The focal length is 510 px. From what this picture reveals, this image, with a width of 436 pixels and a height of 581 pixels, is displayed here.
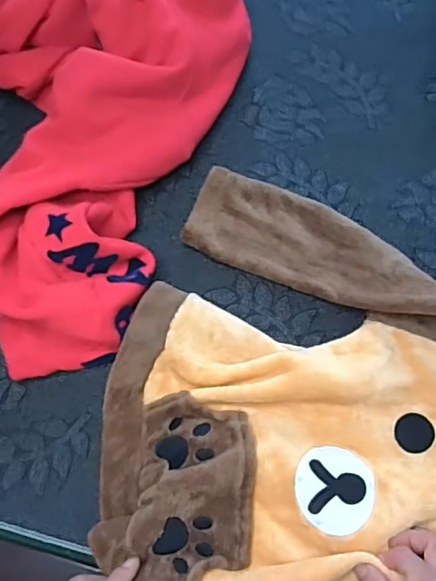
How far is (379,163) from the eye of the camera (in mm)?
599

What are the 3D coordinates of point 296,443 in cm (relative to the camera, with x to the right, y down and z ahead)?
(7.7, 15.1, 47.3)

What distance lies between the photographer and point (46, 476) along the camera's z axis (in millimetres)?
496

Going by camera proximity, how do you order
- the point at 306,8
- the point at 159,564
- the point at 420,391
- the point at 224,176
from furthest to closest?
the point at 306,8, the point at 224,176, the point at 420,391, the point at 159,564

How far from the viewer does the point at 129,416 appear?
493mm

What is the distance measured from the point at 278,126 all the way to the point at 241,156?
0.195 ft

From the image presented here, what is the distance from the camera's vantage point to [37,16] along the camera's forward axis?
60.5cm

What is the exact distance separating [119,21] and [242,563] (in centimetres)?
55.4

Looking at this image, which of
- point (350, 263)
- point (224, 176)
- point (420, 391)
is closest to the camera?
point (420, 391)

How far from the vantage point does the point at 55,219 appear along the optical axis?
512 mm

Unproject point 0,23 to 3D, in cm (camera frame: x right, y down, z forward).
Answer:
(-22.5, -27.5, 61.5)

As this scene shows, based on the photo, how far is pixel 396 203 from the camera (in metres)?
0.580

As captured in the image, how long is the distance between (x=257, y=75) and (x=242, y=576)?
56.3 centimetres

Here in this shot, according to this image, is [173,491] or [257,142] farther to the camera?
[257,142]

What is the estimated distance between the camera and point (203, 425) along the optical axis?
18.87 inches

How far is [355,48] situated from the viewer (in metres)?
0.663

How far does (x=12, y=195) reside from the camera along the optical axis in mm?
540

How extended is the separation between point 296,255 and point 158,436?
242 millimetres

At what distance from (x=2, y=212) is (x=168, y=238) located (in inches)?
6.41

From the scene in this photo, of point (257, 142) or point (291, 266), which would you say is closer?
point (291, 266)

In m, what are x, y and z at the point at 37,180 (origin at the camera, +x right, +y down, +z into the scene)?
(-0.174, -0.103, 0.546)

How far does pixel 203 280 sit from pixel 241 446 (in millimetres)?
192

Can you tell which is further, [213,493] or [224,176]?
[224,176]
